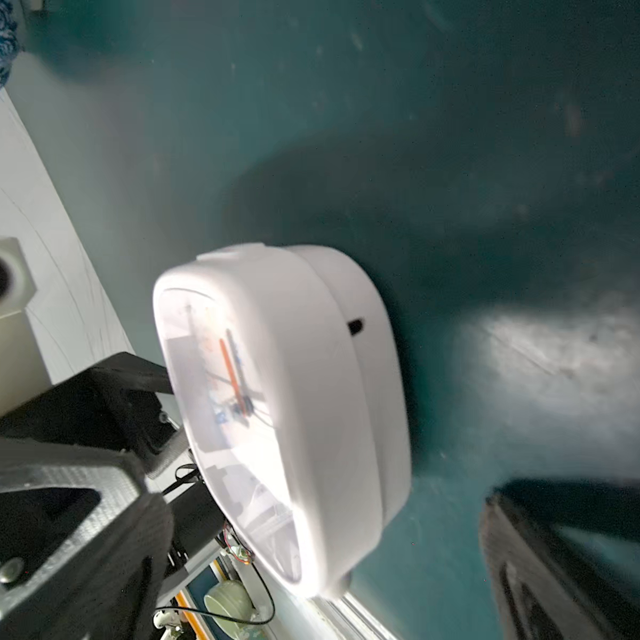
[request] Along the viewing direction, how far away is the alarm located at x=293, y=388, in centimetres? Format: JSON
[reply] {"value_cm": 8.3}
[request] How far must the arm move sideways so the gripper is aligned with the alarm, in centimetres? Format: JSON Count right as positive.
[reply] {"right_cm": -1.0}
